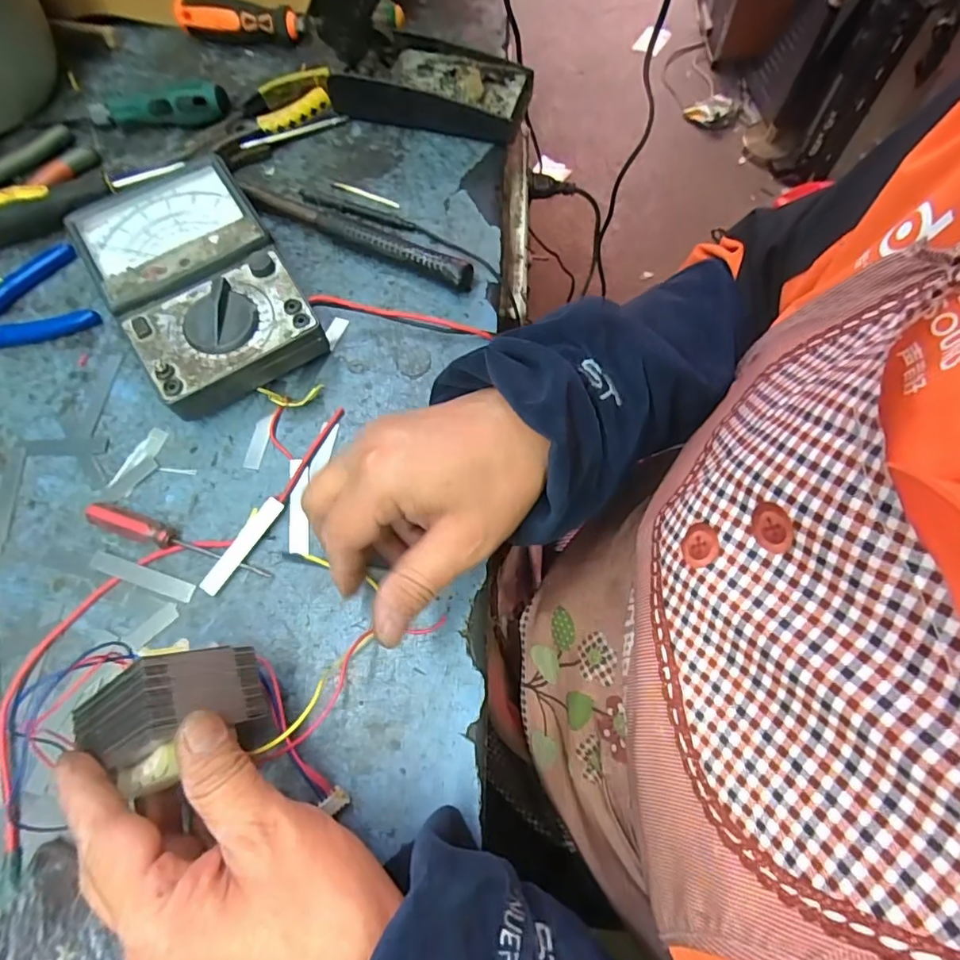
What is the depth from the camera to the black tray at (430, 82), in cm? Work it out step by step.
Opposite edges: (330, 74), (526, 110)
Actual size parallel to the image plane ~ 16.8 cm
Size in pixels = sqrt((526 - 330)**2 + (110 - 74)**2) = 199 px
Focal length ~ 540 px
Depth = focal length * actual size / size in pixels = 540 * 16.8 / 199 = 45.6 cm
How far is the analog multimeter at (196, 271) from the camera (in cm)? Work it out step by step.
Opposite edges: (136, 186), (253, 391)
Actual size parallel to the image plane ~ 16.5 cm
Size in pixels = sqrt((253 - 136)**2 + (391 - 186)**2) = 236 px
Depth = focal length * actual size / size in pixels = 540 * 16.5 / 236 = 37.8 cm
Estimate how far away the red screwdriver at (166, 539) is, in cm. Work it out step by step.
Opposite edges: (86, 509), (271, 575)
Actual size parallel to the image plane ~ 12.0 cm
Size in pixels = sqrt((271 - 86)**2 + (575 - 509)**2) = 196 px
Depth = focal length * actual size / size in pixels = 540 * 12.0 / 196 = 33.1 cm
